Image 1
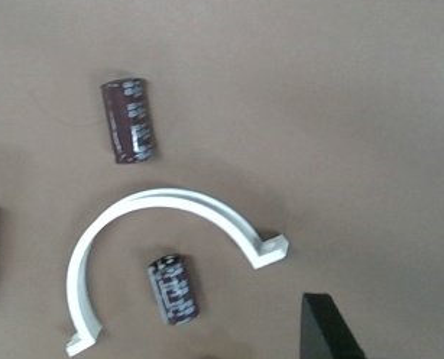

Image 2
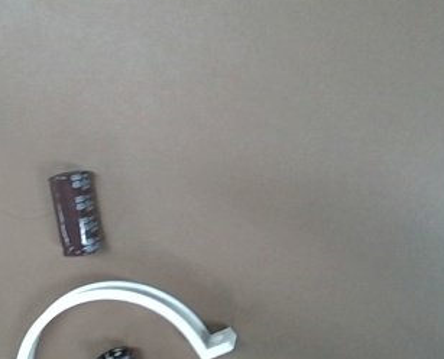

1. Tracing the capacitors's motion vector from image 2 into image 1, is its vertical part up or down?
up
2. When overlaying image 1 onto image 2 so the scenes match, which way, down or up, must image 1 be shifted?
down
